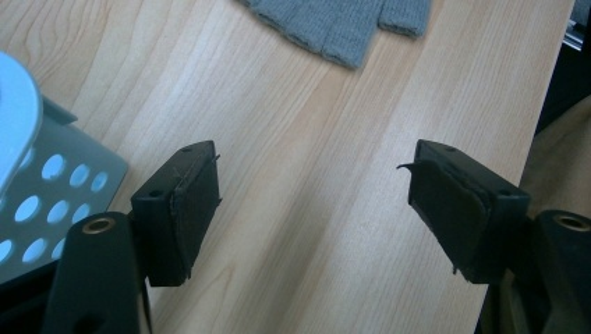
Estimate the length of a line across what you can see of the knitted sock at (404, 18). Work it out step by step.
Physical size ≈ 3.1 cm
Endpoints: (379, 18), (428, 18)
Size in the image = 428 - 379 = 49 px
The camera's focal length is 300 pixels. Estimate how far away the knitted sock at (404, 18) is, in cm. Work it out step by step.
Distance = focal length × physical size / size in the image = 300 × 3.1 / 49 = 19.0 cm
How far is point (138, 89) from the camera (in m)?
0.165
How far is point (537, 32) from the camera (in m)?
0.199
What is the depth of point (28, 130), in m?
0.075
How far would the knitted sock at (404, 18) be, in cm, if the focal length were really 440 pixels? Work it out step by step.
Distance = focal length × physical size / size in the image = 440 × 3.1 / 49 = 27.8 cm
